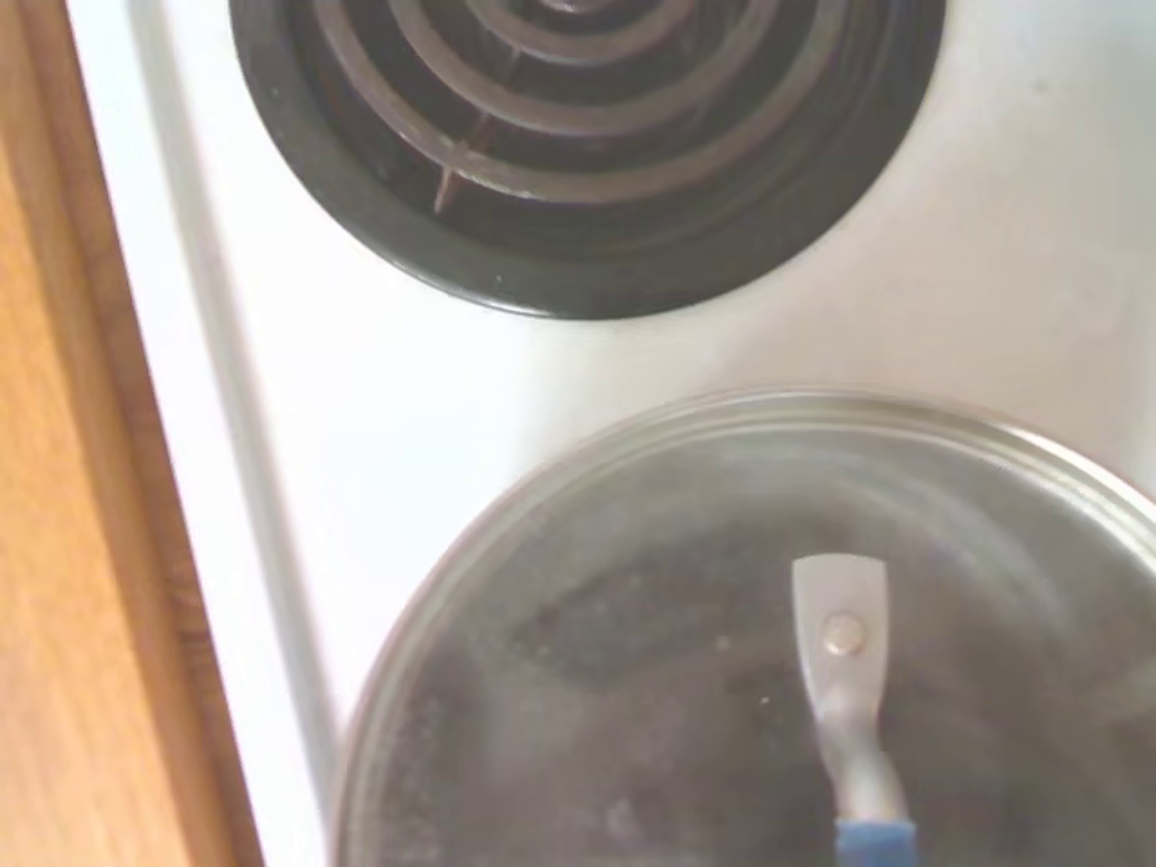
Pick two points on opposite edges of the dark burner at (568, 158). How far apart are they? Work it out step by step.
Real span ≈ 16.0 cm
Endpoints: (288, 158), (887, 158)
Span in the image = 887 - 288 = 599 px
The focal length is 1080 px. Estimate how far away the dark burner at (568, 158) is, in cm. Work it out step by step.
Depth = focal length × real span / span in the image = 1080 × 16.0 / 599 = 28.8 cm
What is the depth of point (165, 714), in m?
0.273
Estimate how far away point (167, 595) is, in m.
0.279
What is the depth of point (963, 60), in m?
0.298
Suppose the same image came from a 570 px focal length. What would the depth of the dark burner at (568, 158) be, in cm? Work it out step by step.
Depth = focal length × real span / span in the image = 570 × 16.0 / 599 = 15.2 cm
